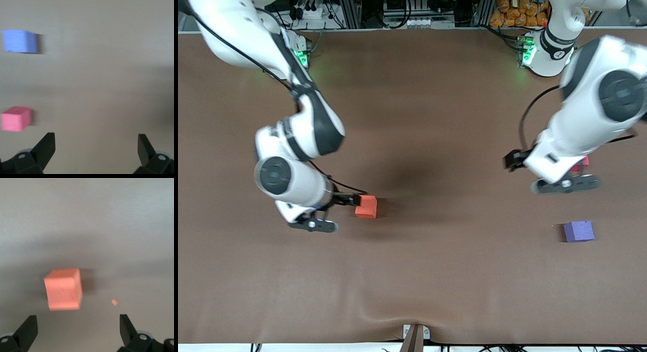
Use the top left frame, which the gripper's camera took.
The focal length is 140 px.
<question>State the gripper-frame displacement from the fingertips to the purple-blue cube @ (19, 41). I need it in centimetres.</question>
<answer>Left: 22.7 centimeters, up: 17.2 centimeters, forward: 23.5 centimeters</answer>
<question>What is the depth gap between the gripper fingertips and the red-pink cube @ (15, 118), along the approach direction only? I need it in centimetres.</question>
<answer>27.2 centimeters</answer>
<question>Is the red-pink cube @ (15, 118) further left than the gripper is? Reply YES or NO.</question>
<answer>YES</answer>
